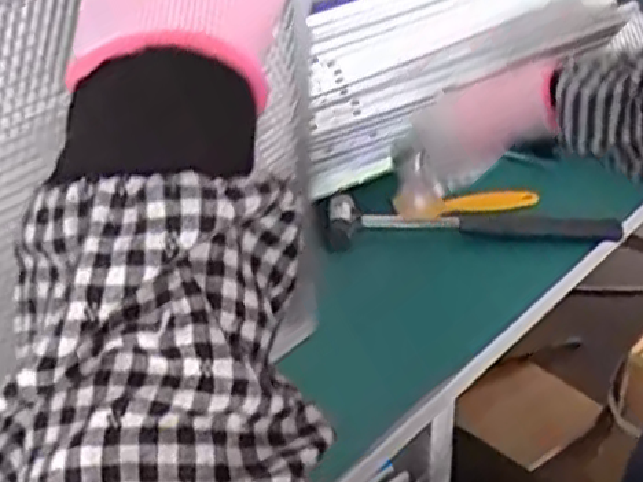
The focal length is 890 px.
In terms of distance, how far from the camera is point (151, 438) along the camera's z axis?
234 mm

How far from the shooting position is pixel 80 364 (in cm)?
24.0

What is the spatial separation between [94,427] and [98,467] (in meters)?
0.010

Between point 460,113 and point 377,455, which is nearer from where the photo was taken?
point 377,455

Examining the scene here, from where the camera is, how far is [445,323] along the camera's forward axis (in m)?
0.741

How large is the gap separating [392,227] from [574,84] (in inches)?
8.93

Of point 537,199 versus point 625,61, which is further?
point 537,199

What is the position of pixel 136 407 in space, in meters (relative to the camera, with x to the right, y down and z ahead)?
(-0.048, 0.043, 0.230)

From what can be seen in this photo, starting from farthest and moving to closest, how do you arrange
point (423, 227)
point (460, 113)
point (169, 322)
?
1. point (423, 227)
2. point (460, 113)
3. point (169, 322)

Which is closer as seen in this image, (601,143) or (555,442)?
(601,143)

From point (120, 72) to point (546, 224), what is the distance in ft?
1.891

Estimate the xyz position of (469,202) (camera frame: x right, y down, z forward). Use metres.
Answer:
(0.128, -0.033, 0.780)

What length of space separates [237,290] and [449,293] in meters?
0.501

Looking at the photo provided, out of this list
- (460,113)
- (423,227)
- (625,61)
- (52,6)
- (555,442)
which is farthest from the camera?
(555,442)

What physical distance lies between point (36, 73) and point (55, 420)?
0.426 feet

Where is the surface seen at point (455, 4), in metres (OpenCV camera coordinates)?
(0.133, -0.235, 0.892)

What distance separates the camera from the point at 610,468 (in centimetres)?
85.1

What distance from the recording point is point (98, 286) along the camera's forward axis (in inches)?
9.20

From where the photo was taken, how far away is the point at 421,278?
73.2 centimetres

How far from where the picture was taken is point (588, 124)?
564 mm

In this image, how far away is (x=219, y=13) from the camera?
0.274m

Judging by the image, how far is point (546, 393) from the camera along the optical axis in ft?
5.019

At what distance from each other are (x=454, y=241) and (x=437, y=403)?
0.579 ft
